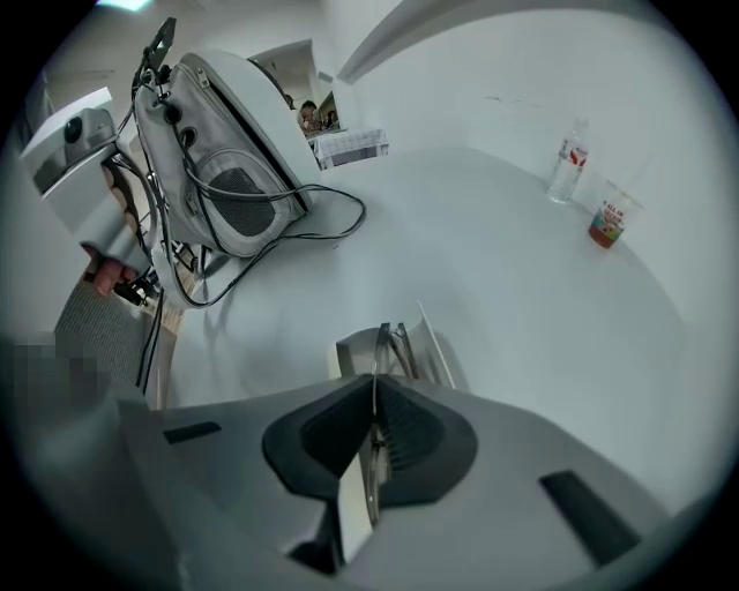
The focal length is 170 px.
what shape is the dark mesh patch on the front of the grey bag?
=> it's roughly rounded, like an oval with uneven edges.
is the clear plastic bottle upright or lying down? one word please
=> upright
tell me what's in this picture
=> a gripper is over a white table holding what looks like a pair of glasses by a case, with a grey bag and cables, a bottle and a cup of drink further back.
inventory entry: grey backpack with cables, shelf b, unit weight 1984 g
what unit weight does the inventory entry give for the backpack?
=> the entry lists it at 1984 g.
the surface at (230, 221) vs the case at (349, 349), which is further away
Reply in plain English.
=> As for the surface at (230, 221) and the case at (349, 349), the farther away is the surface at (230, 221).
